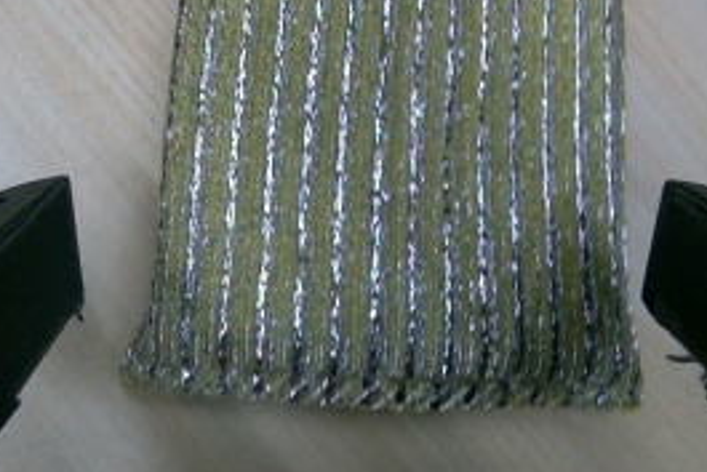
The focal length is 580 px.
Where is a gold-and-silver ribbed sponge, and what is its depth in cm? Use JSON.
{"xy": [390, 276], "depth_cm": 11.0}
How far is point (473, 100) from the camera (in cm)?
11.8
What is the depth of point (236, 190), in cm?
11.2
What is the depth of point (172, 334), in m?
0.105
